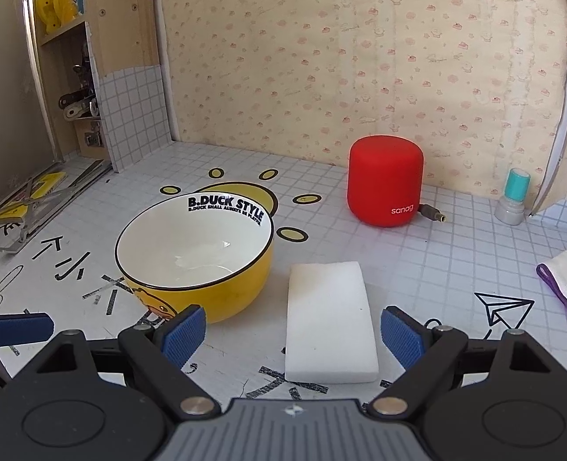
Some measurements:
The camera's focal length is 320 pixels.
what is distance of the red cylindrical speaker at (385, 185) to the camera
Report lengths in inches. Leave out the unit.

11.9

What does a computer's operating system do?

It manages the computer's hardware and lets other programs run on it.

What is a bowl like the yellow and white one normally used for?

It is normally used for holding or serving food.

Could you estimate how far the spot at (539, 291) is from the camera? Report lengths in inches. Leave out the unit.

9.3

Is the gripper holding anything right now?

No, the gripper's jaws are open with nothing held between them.

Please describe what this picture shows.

An open gripper with blue-tipped fingers faces a patterned white tabletop with a yellow and white bowl, a white rectangular block, a red cylinder and a small bottle with a teal cap, in front of a cream patterned wall.

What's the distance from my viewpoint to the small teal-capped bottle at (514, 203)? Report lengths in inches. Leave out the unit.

12.4

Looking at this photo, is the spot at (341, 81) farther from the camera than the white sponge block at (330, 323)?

yes

